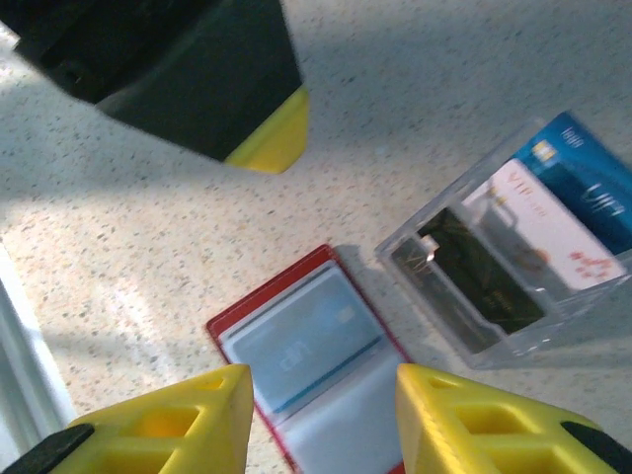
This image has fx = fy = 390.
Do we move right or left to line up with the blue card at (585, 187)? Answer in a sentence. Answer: I'd say right.
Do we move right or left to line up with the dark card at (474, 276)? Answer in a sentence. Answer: I'd say right.
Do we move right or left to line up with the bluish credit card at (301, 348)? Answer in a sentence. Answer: I'd say left.
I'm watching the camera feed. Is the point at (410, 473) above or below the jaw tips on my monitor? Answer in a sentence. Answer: In the photo, the point at (410, 473) is below the jaw tips.
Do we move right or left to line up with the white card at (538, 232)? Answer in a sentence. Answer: I'd say right.
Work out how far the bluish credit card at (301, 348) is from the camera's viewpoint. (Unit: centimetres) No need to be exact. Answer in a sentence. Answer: It's roughly 26 cm from the lens.
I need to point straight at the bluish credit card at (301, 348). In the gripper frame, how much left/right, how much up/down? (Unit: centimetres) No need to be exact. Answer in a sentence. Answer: Shift 1 cm to the left and 10 cm down.
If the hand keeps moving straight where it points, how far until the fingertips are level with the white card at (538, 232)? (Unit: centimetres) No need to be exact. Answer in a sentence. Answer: That'd be 14 cm.
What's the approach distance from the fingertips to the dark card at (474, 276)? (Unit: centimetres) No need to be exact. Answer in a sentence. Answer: It's 14 cm.
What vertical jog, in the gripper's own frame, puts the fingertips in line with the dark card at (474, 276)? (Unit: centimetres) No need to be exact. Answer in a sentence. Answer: The up/down move of the end effector in its own frame that lines it up with the dark card at (474, 276) is 5 cm down.
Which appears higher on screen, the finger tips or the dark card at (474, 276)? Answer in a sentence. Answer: The dark card at (474, 276) is higher in the image.
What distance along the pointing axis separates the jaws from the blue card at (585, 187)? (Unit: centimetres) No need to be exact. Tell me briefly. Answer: Roughly 15 cm ahead of the tips.
